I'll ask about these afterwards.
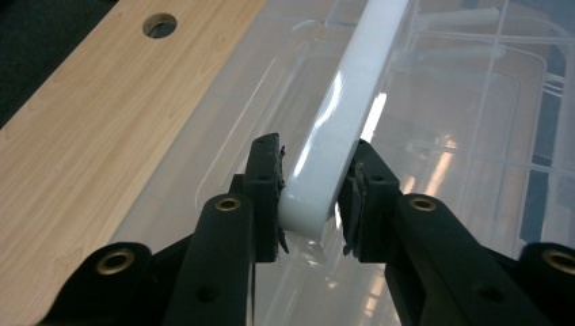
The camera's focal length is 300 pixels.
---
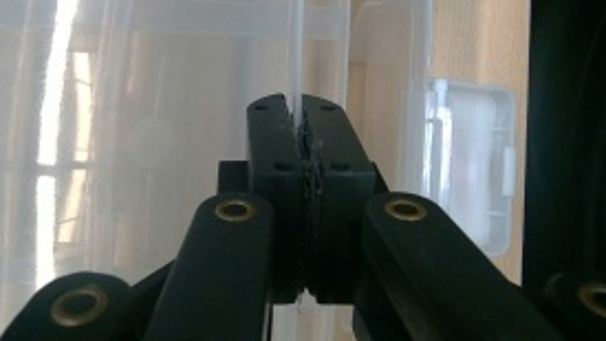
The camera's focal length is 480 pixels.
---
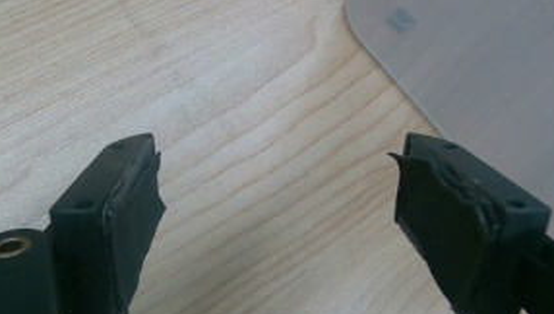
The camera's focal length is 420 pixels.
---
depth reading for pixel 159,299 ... 137 mm
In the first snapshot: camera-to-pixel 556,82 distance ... 379 mm
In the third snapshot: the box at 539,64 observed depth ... 157 mm
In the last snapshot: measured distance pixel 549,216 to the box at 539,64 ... 104 mm
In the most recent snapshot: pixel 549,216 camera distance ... 75 mm
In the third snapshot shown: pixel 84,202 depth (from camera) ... 74 mm
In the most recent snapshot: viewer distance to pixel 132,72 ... 166 mm
